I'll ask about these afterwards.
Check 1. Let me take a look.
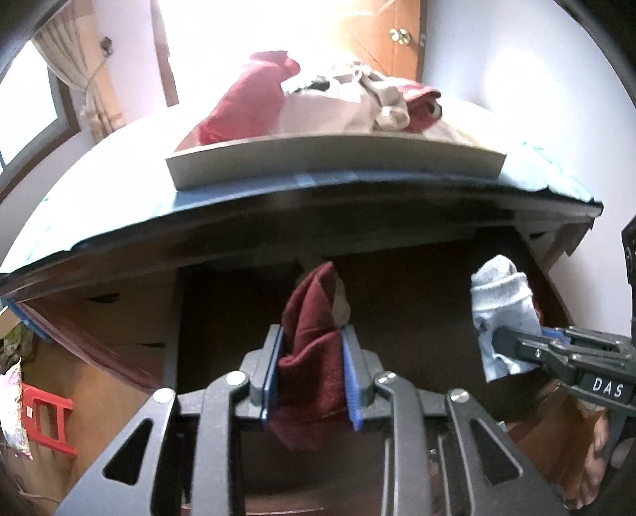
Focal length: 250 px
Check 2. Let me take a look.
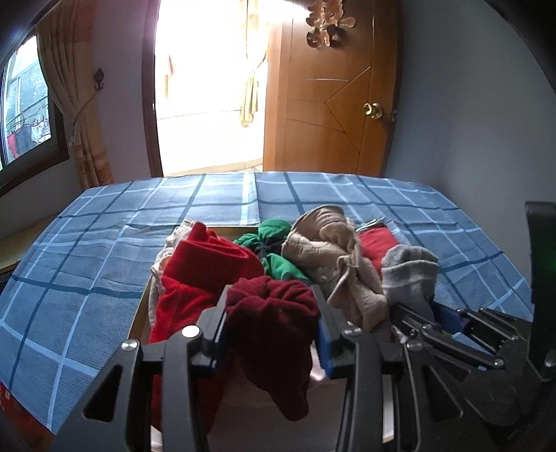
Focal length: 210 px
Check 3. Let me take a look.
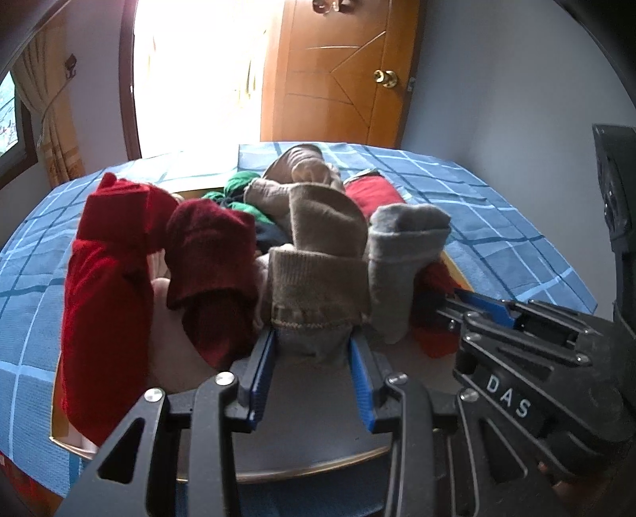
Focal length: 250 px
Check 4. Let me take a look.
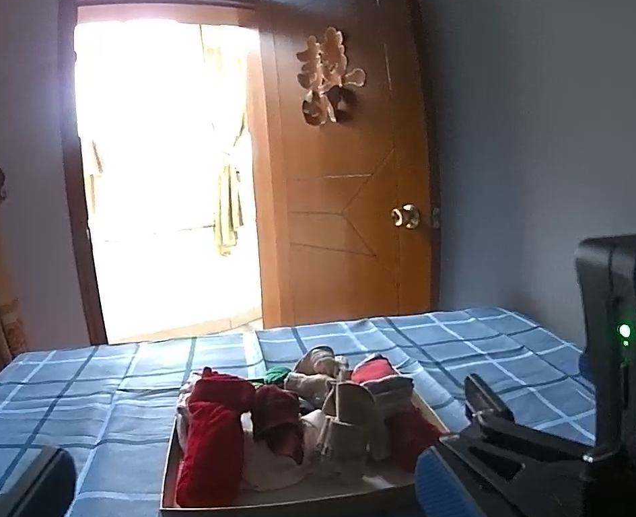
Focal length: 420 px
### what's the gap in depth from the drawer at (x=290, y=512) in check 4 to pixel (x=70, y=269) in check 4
Pixel (x=70, y=269) in check 4 sits 0.935 metres further back.

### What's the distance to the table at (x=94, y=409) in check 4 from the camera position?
It's roughly 0.494 metres from the lens.

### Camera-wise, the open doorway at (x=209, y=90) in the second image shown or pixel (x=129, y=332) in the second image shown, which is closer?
pixel (x=129, y=332) in the second image shown

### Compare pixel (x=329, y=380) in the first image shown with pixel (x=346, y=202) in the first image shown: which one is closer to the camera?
That's pixel (x=329, y=380) in the first image shown.

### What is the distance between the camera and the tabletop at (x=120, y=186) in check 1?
I'd estimate 0.191 metres.

